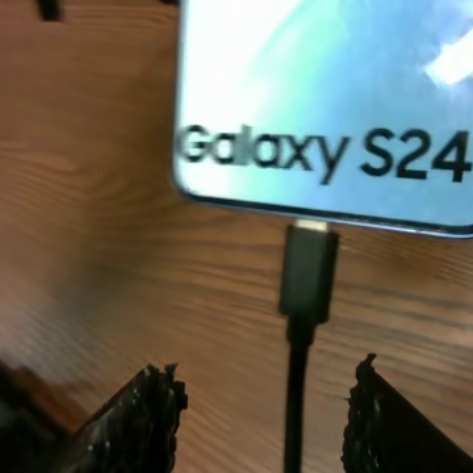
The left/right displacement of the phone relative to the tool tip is 17 millimetres right.
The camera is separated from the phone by 81 millimetres.
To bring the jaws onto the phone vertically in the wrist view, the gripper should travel 61 millimetres up.
